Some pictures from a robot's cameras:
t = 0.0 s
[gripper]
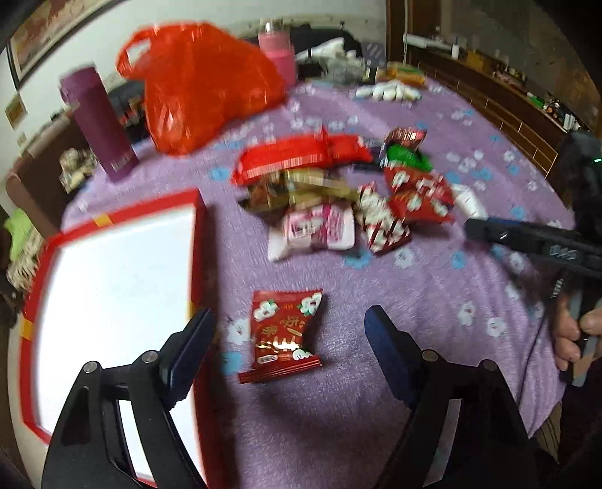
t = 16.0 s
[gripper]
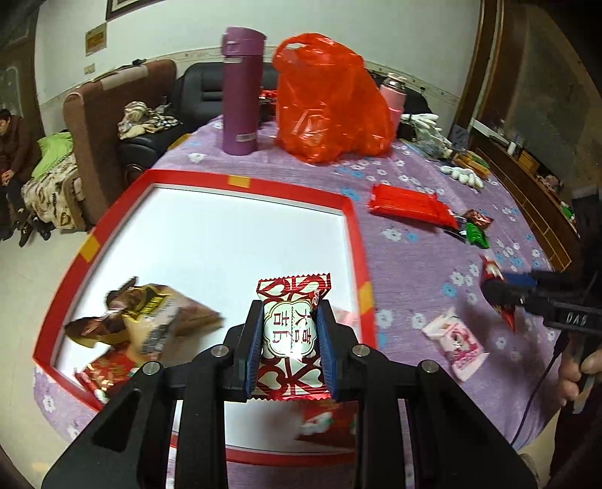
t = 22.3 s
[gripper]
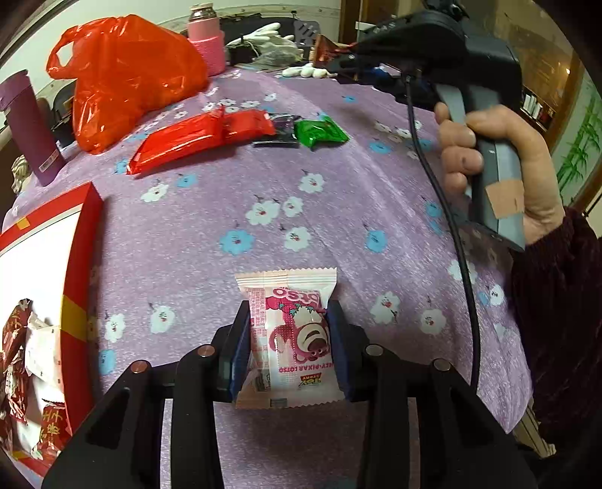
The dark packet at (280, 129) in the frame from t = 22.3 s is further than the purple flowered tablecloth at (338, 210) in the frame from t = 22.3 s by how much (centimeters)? I'd say 4.3 cm.
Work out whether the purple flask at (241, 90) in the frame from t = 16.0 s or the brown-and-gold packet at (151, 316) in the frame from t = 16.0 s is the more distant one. The purple flask, by depth.
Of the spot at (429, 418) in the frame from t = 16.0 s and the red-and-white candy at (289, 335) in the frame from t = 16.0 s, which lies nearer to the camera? That's the spot at (429, 418) in the frame from t = 16.0 s.
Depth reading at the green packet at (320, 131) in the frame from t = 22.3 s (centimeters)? Approximately 21.0 cm.
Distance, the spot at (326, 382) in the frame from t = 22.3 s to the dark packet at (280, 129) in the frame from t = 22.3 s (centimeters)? Looks like 22.0 cm.
